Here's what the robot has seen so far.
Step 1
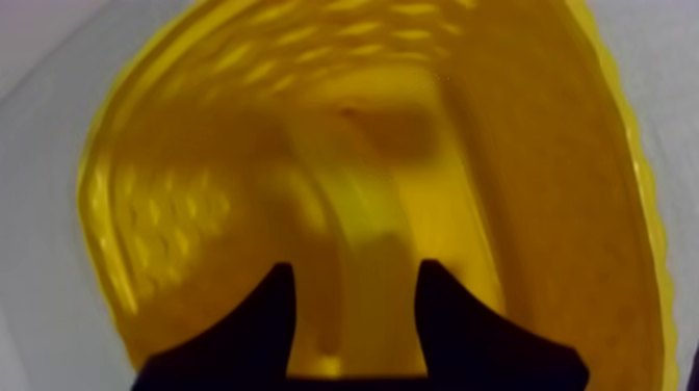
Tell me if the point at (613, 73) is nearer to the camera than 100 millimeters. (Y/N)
N.
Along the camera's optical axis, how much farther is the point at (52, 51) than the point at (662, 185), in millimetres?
85
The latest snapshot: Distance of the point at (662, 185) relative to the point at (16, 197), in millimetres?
525
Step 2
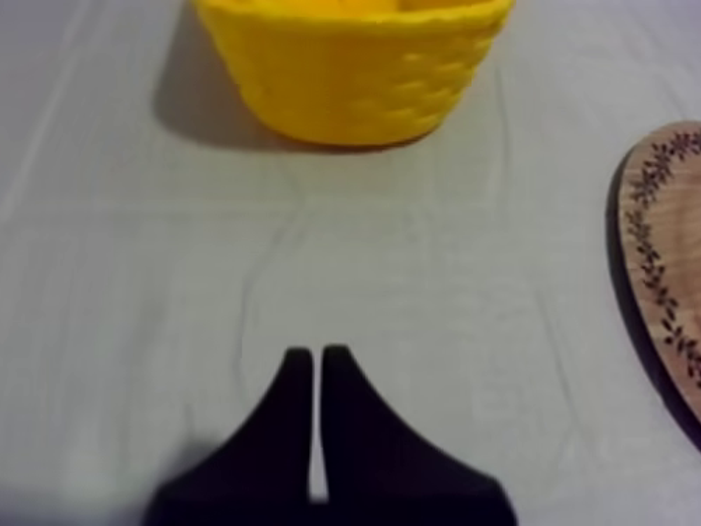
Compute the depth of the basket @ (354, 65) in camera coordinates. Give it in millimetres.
293
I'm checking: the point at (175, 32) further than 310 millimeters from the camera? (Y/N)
Y.
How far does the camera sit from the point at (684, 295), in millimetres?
307
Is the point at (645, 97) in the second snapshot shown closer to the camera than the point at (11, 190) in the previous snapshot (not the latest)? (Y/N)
N.
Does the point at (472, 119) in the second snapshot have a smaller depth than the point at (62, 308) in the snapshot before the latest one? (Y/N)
N.
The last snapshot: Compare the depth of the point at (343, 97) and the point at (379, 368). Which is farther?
point at (343, 97)
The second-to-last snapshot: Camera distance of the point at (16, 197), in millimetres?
292
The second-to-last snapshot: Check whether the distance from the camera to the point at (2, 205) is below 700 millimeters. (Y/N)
Y.
